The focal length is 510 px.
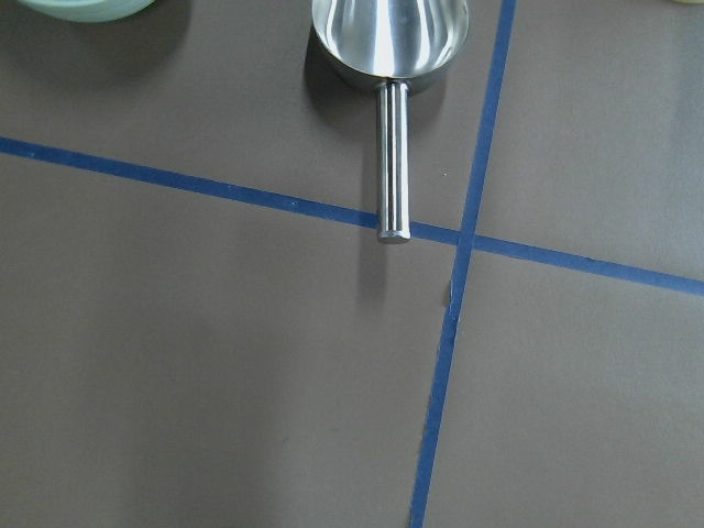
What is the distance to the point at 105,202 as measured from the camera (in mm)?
326

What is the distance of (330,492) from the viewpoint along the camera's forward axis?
1.063 feet

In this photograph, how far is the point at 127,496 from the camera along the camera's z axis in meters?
0.31

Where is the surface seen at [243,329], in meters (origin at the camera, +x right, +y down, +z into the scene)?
(-0.071, 0.043, 0.327)

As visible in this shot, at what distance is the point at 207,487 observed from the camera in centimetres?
31.8

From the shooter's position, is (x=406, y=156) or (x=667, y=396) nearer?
(x=406, y=156)

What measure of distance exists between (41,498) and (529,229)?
35.5cm

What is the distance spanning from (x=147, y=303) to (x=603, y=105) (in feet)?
1.11

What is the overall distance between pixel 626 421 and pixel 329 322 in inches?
8.31

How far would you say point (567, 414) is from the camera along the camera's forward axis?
33.9cm

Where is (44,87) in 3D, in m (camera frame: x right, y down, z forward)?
(-0.200, -0.113, 0.328)

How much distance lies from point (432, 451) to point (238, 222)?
0.20 meters

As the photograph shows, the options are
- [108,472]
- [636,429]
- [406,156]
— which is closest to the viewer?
[406,156]

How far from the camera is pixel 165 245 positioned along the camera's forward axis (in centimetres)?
32.7

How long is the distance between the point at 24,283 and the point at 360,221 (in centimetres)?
21.6

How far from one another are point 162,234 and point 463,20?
232mm

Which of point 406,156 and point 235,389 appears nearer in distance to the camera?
point 406,156

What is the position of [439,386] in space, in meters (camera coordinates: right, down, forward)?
(0.057, 0.082, 0.334)

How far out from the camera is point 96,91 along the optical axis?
0.33 meters

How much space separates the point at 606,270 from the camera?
349 mm

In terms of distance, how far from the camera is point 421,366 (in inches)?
13.16

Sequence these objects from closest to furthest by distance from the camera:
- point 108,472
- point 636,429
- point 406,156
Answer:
point 406,156 → point 108,472 → point 636,429
